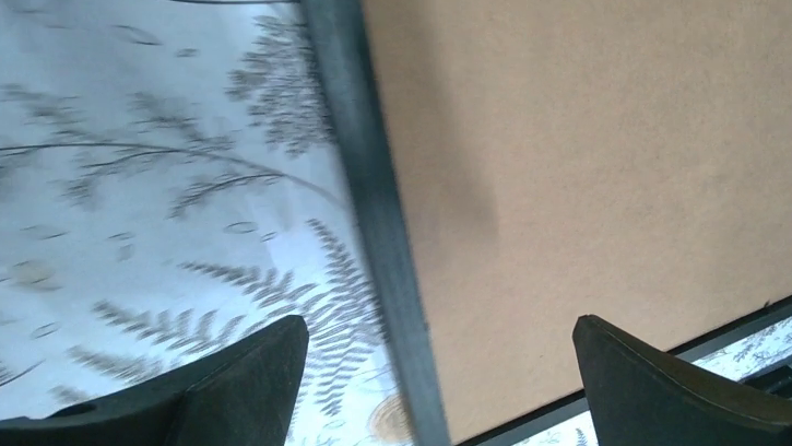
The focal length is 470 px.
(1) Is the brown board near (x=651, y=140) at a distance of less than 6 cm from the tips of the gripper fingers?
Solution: no
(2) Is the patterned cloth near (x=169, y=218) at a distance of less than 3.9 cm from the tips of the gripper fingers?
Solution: no
